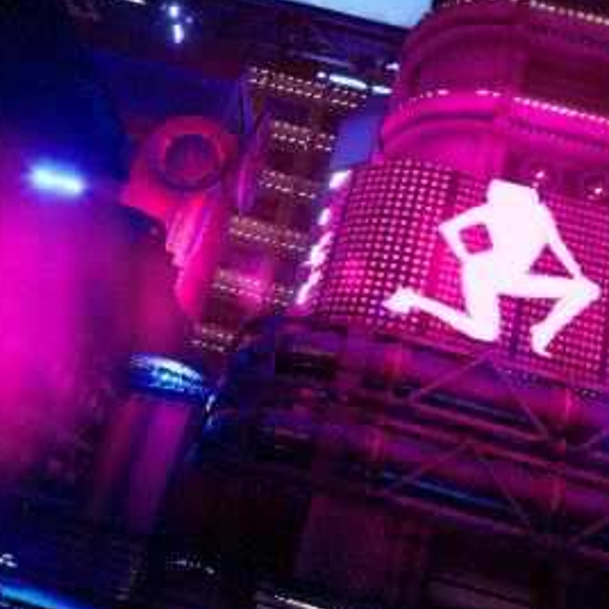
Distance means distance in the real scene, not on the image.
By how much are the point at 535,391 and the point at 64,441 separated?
18.1 m

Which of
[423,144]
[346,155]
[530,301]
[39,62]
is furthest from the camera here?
[346,155]

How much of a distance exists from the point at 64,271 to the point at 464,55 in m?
19.5

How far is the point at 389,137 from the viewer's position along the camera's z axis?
3012cm

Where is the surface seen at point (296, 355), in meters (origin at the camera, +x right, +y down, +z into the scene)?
(-0.23, 1.50, 22.21)

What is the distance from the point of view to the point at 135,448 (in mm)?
34759

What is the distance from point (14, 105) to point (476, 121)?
20147mm

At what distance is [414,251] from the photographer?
23.9m

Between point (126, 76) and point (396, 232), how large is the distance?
19895mm

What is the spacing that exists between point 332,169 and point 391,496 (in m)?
27.8

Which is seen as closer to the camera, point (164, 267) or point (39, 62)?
point (39, 62)

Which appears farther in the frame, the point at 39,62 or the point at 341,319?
the point at 341,319

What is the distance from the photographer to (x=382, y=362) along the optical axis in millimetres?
21271

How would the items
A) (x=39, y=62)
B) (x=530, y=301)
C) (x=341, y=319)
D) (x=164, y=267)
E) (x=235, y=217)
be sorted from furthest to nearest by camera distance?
(x=235, y=217)
(x=530, y=301)
(x=341, y=319)
(x=164, y=267)
(x=39, y=62)

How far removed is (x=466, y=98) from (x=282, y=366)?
1260cm

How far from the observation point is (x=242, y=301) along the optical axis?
55.5 meters

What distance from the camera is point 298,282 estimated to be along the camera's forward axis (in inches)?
1641

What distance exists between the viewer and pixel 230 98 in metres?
36.7

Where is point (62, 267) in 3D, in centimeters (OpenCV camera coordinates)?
(-560, -91, 1689)

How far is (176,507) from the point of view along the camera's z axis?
3541cm

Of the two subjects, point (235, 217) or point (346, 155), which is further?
point (235, 217)

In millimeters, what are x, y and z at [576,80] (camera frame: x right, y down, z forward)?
(10912, -9040, 28751)

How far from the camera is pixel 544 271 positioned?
2377cm
